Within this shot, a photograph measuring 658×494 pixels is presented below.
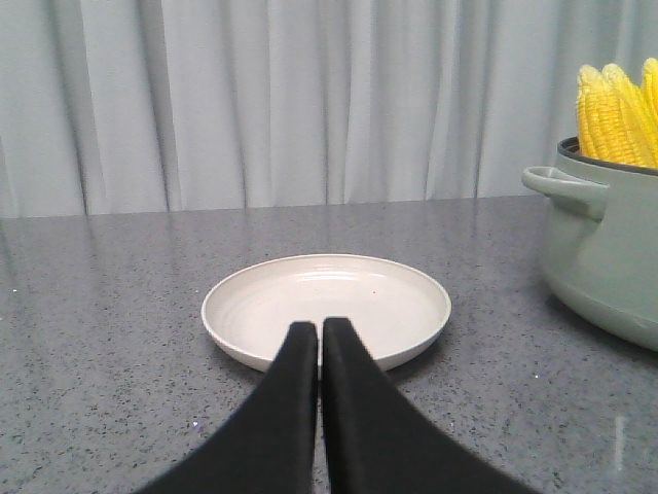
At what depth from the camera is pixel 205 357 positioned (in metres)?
0.388

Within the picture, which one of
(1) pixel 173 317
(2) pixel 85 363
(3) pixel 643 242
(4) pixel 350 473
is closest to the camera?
(4) pixel 350 473

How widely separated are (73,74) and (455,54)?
0.558 meters

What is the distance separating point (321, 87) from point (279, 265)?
0.369 metres

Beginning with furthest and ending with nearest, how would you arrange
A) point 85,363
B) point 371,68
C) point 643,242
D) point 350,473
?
point 371,68, point 85,363, point 643,242, point 350,473

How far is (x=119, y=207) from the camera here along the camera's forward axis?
79.5cm

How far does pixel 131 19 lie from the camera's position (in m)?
0.715

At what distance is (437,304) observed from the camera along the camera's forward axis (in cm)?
41.6

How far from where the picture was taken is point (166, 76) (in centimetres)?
75.4

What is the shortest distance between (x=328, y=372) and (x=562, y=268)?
1.186 ft

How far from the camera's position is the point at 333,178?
0.817 meters

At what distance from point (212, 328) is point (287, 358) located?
30.3cm

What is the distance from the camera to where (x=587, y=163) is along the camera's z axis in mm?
373

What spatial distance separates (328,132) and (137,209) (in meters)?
0.321

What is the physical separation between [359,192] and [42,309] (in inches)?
18.94

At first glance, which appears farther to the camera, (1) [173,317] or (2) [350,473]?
(1) [173,317]

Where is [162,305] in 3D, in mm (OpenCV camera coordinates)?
(-143, 72, 479)

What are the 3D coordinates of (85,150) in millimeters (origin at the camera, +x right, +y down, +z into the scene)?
(-352, -117, 786)

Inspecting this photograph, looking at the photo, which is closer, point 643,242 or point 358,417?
point 358,417

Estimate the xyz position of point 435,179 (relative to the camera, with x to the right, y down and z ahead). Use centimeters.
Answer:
(18.8, -7.6, 81.4)

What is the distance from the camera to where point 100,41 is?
0.716 meters

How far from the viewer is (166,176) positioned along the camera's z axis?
79.5 cm

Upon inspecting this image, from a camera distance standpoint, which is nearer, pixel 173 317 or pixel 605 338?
pixel 605 338
